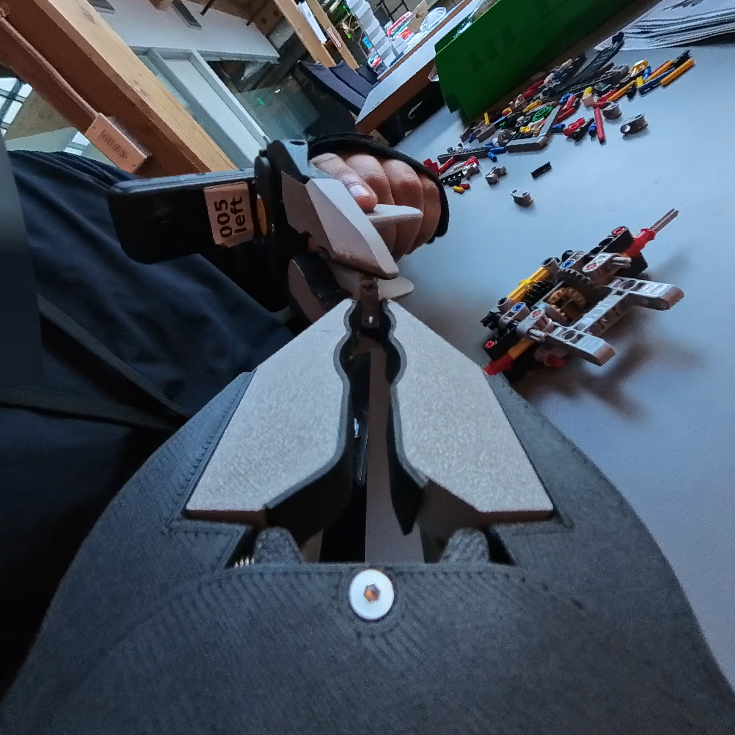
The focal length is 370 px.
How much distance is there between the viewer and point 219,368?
33.0 centimetres

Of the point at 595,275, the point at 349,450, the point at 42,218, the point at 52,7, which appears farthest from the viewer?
the point at 52,7

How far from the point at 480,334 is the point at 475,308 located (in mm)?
28

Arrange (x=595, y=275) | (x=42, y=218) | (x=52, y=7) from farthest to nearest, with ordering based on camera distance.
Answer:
(x=52, y=7) > (x=42, y=218) > (x=595, y=275)

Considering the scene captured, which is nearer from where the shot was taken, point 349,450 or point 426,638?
point 426,638

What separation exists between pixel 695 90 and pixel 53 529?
0.492 metres

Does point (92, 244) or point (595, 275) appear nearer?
point (595, 275)

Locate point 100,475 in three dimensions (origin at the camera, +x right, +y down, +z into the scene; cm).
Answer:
(-16.6, 6.5, 24.0)

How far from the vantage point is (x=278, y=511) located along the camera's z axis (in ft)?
0.219

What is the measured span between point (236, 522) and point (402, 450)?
0.107 feet

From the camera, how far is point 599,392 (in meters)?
0.159

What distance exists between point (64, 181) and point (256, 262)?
18.1cm

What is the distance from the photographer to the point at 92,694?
4.5 cm

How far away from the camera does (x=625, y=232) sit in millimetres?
167

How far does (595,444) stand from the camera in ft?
0.483

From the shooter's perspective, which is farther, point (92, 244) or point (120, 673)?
point (92, 244)

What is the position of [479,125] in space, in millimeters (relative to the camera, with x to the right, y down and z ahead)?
(151, -326, 471)

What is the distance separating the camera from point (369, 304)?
0.470 ft

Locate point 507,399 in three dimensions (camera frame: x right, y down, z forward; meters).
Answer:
(0.033, 0.007, 0.089)

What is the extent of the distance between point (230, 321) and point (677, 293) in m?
0.342

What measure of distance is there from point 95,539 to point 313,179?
0.145 m

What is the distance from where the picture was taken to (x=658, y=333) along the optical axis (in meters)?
0.157

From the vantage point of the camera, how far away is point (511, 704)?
4.4 cm
